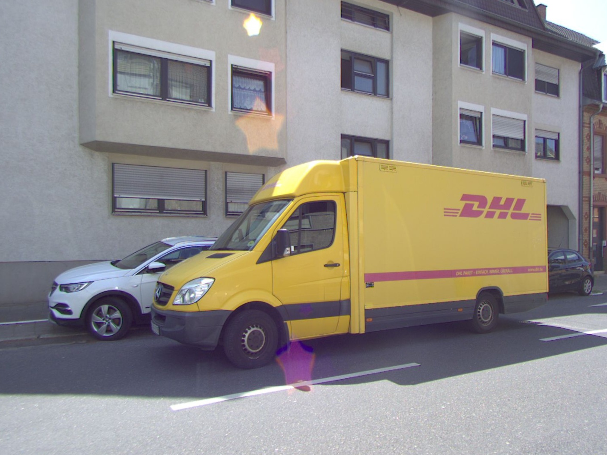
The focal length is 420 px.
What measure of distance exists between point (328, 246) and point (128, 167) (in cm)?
737

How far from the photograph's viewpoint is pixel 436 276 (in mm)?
6628

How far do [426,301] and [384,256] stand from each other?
1.05 meters

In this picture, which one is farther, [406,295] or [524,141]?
[524,141]

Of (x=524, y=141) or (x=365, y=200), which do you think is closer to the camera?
(x=365, y=200)

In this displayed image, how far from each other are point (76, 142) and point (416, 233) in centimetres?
847

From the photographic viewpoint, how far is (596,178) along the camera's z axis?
20668mm

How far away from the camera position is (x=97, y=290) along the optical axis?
22.0 feet

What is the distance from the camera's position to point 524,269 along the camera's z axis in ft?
25.5

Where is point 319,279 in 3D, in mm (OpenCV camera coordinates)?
(212, 665, 5594)

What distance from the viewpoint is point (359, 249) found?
5886 mm

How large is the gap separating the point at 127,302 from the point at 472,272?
5.85 m

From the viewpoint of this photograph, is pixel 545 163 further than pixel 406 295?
Yes

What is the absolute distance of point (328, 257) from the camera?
570 cm

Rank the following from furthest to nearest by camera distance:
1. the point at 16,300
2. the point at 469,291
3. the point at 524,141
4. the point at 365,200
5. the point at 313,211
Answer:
the point at 524,141, the point at 16,300, the point at 313,211, the point at 469,291, the point at 365,200

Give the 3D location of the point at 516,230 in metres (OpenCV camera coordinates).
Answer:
(3.85, 0.05, 7.70)

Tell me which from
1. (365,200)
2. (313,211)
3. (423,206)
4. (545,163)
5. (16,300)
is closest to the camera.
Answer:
(365,200)

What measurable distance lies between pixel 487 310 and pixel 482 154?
1035 cm

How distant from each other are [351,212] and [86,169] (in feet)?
25.2

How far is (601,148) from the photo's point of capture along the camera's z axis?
2094 cm

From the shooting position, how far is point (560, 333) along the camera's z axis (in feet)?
22.9

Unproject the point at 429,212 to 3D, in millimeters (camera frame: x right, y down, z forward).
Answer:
(1956, -223, 6623)

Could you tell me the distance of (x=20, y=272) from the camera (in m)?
9.71
